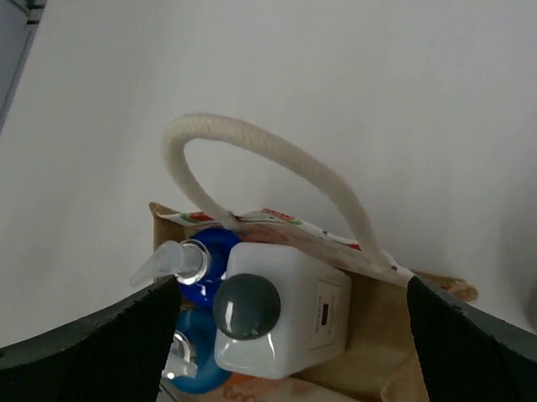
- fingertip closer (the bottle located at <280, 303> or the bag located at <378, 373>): the bottle
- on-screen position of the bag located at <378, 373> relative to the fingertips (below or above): below
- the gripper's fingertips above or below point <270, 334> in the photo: above
